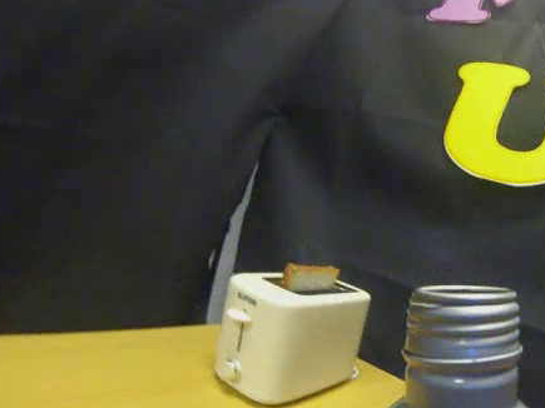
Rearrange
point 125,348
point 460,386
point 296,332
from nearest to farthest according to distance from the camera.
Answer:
point 460,386 → point 296,332 → point 125,348

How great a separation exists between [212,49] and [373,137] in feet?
1.69

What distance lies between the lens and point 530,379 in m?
0.51

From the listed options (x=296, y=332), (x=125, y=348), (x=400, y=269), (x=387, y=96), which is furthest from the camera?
(x=387, y=96)

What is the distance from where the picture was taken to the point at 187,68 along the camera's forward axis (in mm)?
975

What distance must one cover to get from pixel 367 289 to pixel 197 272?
1.601 feet

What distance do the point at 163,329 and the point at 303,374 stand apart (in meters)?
0.30

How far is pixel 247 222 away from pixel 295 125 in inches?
12.15

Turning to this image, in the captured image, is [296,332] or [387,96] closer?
[296,332]

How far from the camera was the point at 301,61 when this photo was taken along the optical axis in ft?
3.75

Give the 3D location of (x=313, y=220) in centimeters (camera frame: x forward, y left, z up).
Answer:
(92.4, -9.3, -4.4)

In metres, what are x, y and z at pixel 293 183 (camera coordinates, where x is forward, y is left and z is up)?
(1.000, -0.049, 0.056)

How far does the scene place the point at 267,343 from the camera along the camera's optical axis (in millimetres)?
457

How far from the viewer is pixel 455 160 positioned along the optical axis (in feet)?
2.37

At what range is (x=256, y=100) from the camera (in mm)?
1092

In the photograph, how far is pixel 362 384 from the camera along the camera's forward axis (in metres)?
0.55

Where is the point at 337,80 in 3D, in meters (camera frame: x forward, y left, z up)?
(1.019, -0.137, 0.365)

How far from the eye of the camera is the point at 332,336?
505mm

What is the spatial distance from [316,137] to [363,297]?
57.0 cm

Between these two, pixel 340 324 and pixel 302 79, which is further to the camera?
pixel 302 79

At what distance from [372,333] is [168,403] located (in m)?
0.45

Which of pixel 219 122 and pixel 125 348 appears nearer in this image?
pixel 125 348

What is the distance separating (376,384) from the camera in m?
0.55
